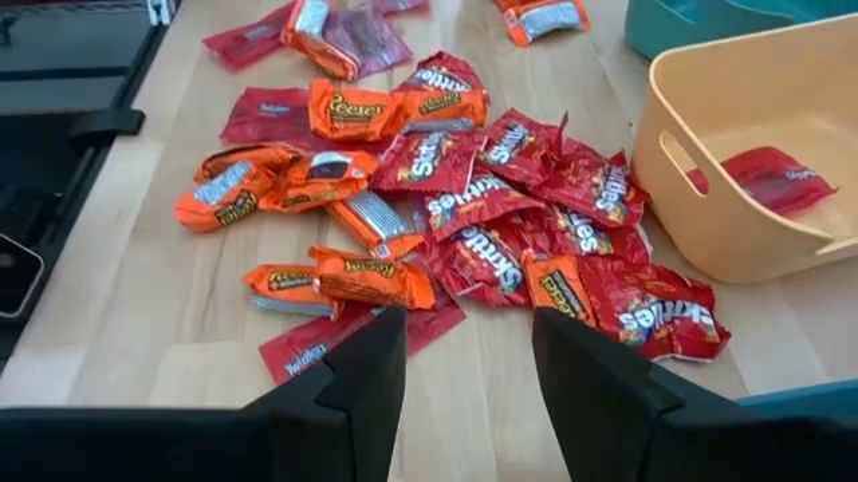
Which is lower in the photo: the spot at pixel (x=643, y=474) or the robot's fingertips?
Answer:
the spot at pixel (x=643, y=474)
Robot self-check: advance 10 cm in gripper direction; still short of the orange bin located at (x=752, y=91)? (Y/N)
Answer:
Y
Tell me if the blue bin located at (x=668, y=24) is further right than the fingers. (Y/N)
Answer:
Y
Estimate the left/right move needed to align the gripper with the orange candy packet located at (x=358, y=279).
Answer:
5.2 cm to the left
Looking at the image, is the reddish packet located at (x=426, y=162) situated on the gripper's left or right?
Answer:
left
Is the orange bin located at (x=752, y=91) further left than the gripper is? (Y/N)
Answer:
N
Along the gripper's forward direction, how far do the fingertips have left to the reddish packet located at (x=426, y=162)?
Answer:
20.1 cm
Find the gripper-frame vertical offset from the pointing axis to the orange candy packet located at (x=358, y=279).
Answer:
5.0 cm down
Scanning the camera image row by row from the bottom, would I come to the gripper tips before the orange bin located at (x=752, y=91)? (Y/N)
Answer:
Y
